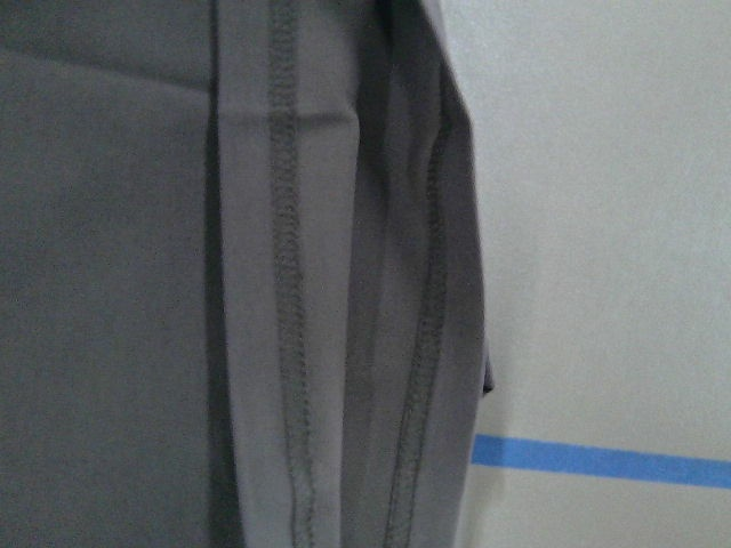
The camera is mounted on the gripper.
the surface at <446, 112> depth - 0.15 meters
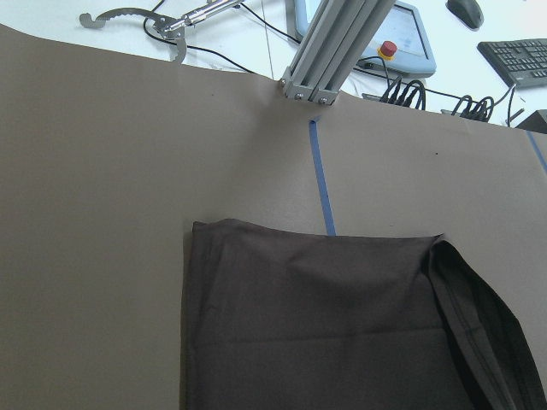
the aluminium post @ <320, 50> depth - 0.43 meters
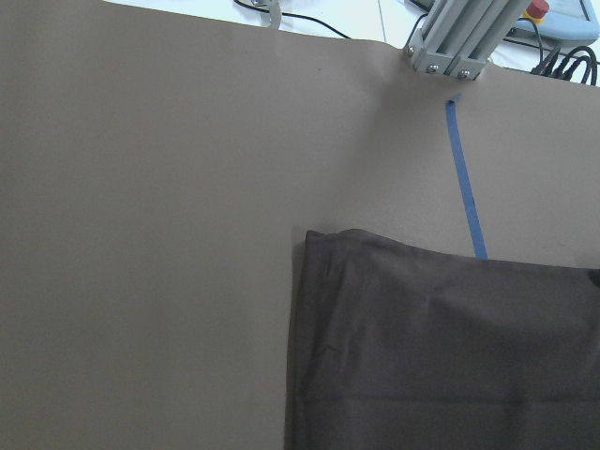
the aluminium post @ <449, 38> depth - 0.38 meters
